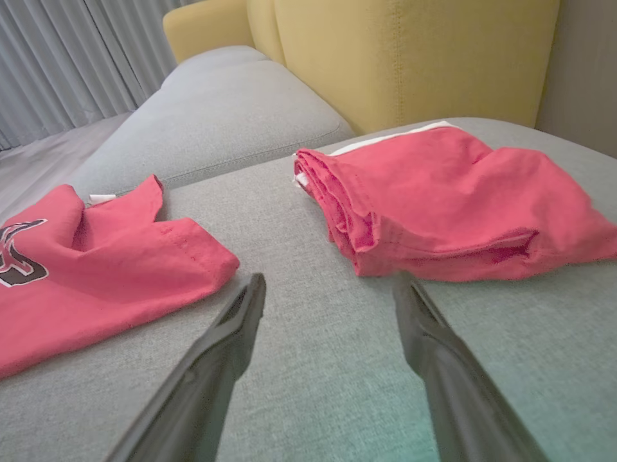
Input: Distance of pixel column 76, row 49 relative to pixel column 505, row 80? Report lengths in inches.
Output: Somewhere around 142 inches.
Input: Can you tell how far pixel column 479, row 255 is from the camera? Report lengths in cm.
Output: The depth is 16 centimetres.
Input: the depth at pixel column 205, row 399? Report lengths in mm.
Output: 65 millimetres.
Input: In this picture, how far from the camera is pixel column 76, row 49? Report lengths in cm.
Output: I'd say 291 centimetres.
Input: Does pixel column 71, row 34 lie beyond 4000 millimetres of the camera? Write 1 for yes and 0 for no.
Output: 0
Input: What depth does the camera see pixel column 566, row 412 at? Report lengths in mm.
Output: Roughly 111 millimetres from the viewpoint.
